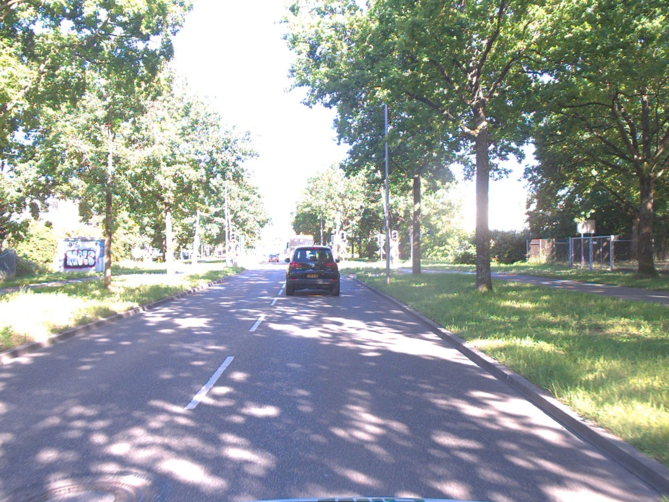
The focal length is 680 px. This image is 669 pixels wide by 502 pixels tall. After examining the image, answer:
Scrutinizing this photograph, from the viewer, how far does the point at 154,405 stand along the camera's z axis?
660cm

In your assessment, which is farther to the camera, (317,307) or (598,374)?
(317,307)

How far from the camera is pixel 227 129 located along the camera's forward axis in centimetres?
3443

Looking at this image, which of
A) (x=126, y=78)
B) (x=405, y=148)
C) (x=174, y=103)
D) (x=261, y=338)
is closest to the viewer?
(x=261, y=338)

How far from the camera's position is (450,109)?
810 inches

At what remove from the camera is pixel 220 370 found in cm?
853

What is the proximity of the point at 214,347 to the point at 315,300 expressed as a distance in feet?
31.2

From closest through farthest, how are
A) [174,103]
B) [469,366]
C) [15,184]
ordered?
[469,366] → [15,184] → [174,103]

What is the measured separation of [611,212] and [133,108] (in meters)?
33.7

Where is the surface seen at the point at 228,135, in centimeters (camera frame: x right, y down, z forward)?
(-544, -562, 3453)

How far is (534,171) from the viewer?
31.1 metres

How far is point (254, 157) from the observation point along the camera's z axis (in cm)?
3685

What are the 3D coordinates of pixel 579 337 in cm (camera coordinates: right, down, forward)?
(373, 126, 1029)

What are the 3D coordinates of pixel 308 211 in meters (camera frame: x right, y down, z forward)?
(-2.90, -4.12, 74.92)

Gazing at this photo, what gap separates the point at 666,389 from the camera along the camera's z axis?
6359mm

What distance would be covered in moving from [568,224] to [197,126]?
28.4m

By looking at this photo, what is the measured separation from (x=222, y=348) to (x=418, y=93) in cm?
1147

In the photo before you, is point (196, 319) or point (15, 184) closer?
point (196, 319)

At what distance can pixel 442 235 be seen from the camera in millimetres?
75530

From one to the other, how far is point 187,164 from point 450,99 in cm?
1805

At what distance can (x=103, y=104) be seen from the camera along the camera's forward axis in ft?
75.3

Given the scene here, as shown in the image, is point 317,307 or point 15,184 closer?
point 317,307

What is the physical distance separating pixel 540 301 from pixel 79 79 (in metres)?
11.9
